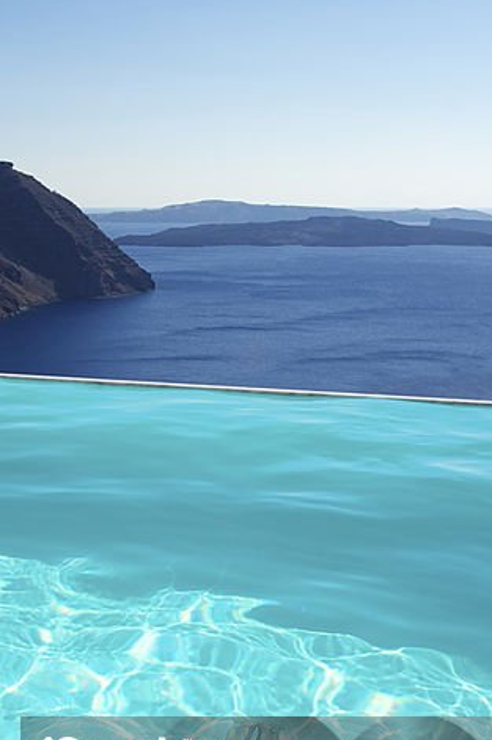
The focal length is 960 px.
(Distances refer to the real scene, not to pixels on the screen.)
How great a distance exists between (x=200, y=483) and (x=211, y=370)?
6139 cm

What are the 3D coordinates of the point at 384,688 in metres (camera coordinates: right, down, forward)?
(0.67, 1.54, 4.54)

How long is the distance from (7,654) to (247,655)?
1225 millimetres

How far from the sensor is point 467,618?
17.4 ft

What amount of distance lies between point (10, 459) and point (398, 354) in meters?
66.9

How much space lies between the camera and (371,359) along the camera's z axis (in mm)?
70998

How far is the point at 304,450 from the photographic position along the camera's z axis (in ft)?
27.7

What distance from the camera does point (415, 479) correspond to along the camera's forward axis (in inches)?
300

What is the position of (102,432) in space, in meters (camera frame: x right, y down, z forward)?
(-1.33, 0.59, 8.80)

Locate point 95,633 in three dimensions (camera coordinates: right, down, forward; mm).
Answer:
(-792, 1395, 4880)

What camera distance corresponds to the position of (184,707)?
425 centimetres

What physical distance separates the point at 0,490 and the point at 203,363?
211 feet

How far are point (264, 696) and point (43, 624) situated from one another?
4.31ft

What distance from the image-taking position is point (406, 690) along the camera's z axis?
14.9 ft

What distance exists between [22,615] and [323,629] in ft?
5.38

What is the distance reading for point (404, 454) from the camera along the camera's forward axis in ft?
27.4

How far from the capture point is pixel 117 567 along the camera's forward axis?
5.73 meters

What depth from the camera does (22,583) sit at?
5.43 meters
